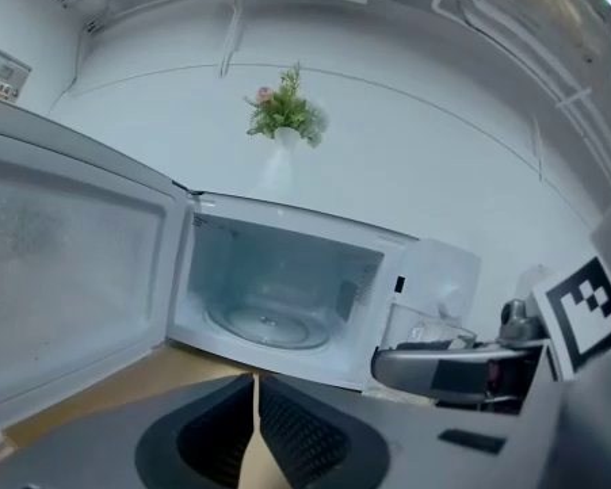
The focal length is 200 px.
The nearer to the camera, of pixel (73, 381) and pixel (258, 252), is pixel (73, 381).
The camera sees pixel (210, 267) at a depth of 0.42 m.
From where the picture was taken, pixel (194, 202) is about 0.27 m away.
From where the picture was taken, pixel (283, 95) is about 0.39 m away.
Pixel (358, 365) is at a depth of 0.28 m.
